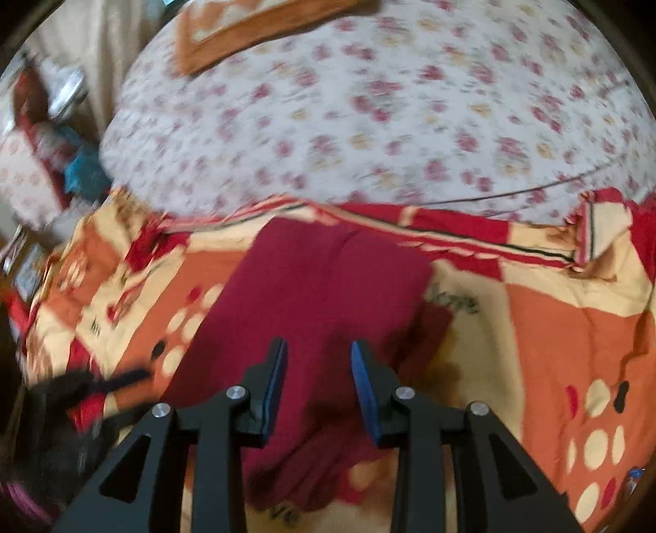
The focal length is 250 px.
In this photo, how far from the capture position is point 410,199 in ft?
0.984

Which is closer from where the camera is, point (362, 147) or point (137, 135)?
point (362, 147)

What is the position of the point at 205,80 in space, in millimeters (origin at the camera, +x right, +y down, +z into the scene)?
(-209, -376, 327)

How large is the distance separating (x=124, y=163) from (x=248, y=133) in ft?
1.692

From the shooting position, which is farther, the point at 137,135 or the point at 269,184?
the point at 137,135

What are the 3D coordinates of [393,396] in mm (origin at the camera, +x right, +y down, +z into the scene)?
(26, 39, 75)

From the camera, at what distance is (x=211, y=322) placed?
0.773 feet

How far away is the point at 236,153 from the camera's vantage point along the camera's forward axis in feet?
1.227

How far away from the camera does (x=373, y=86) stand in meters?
0.255

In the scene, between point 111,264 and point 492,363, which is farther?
point 111,264

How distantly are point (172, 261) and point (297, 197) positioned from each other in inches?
10.51

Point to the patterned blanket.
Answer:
(574,328)

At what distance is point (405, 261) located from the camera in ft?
0.674

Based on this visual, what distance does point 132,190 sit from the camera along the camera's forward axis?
54.7cm

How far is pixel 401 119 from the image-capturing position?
0.263 meters

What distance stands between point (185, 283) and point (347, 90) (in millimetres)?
378

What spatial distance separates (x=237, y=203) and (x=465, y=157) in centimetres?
36.8

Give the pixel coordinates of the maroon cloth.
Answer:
(328,295)

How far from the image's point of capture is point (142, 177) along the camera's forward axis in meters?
0.507
